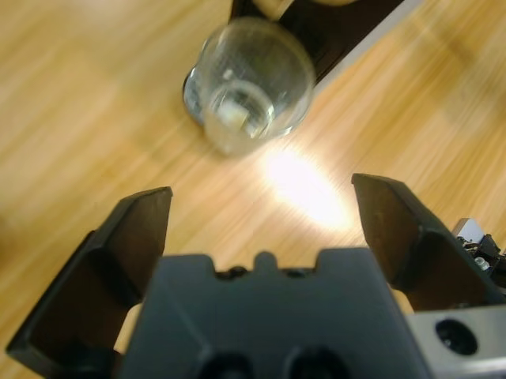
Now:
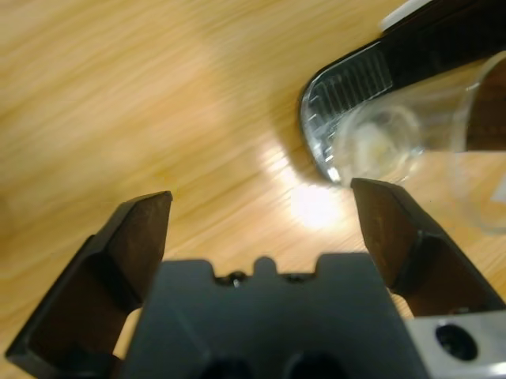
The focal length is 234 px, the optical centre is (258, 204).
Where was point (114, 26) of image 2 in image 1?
[50, 87]
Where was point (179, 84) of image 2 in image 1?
[102, 110]
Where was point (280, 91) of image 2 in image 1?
[176, 95]
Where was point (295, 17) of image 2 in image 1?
[170, 44]
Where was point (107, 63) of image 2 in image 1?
[52, 111]
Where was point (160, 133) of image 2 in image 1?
[97, 146]
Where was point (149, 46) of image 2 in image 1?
[75, 92]
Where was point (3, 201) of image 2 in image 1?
[4, 219]
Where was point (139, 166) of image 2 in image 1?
[89, 172]
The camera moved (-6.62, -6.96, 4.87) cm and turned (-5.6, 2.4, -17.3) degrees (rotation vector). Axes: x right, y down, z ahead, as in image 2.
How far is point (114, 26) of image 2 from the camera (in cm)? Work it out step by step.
Match in image 1: (50, 87)
Lens distortion: small
Corrected for the turn = (50, 87) rotated by (5.6, -2.4, 17.3) degrees = (69, -14)
Parallax in x = 69 − 114 = -45 px
Pixels from centre = 69 − 258 = -189 px
Depth = (focal length × move right − pixels from centre × move ahead) / parallax = (234 × (-6.62) − (-189) × 4.87) / (-45) = (-1549.08 − (-920.43)) / (-45) = -628.65 / (-45) = 14.0 cm
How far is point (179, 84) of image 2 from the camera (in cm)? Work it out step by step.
Match in image 1: (102, 110)
Lens distortion: small
Corrected for the turn = (102, 110) rotated by (5.6, -2.4, 17.3) degrees = (120, 31)
Parallax in x = 120 − 179 = -59 px
Pixels from centre = 120 − 258 = -138 px
Depth = (focal length × move right − pixels from centre × move ahead) / parallax = (234 × (-6.62) − (-138) × 4.87) / (-59) = (-1549.08 − (-672.06)) / (-59) = -877.02 / (-59) = 14.9 cm
